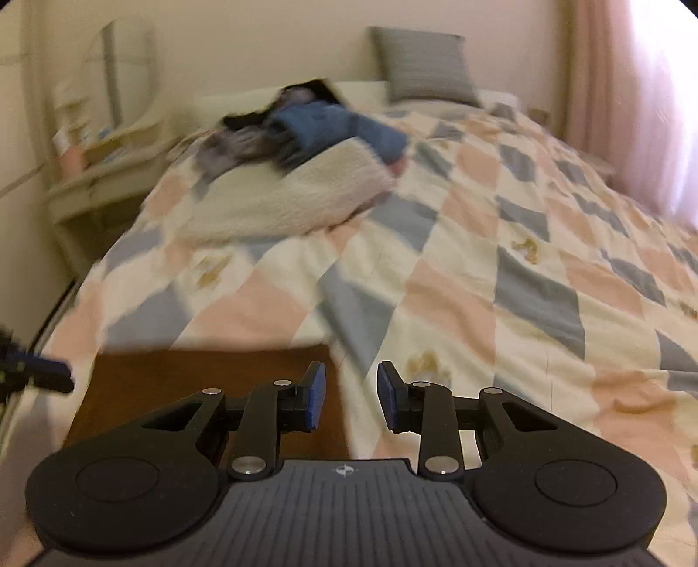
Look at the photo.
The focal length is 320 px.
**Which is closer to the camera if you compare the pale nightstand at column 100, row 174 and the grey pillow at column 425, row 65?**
The pale nightstand

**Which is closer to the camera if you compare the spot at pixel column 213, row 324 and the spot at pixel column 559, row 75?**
The spot at pixel column 213, row 324

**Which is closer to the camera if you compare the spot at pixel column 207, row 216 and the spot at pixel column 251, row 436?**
The spot at pixel column 251, row 436

